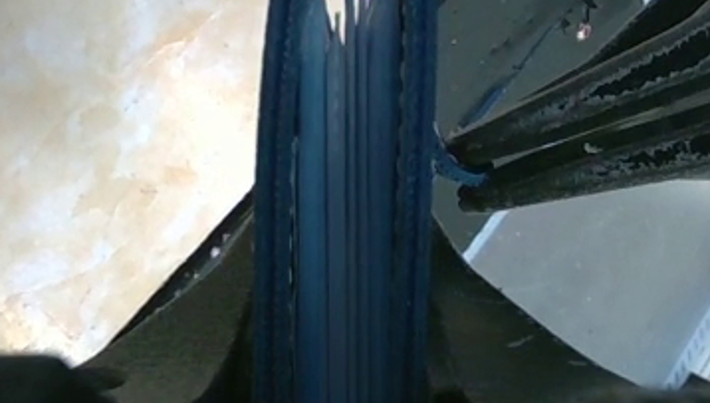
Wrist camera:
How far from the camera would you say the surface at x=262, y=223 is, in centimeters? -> 7.8 cm
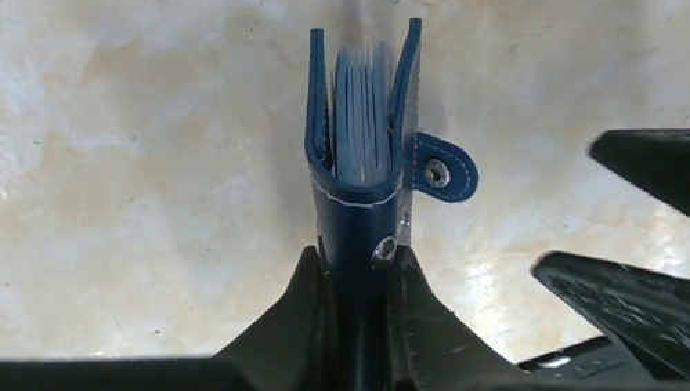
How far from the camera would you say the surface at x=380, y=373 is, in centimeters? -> 12.8 cm
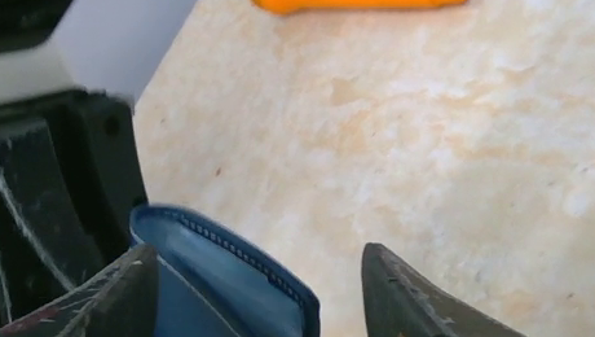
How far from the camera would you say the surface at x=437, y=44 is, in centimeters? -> 43.6 cm
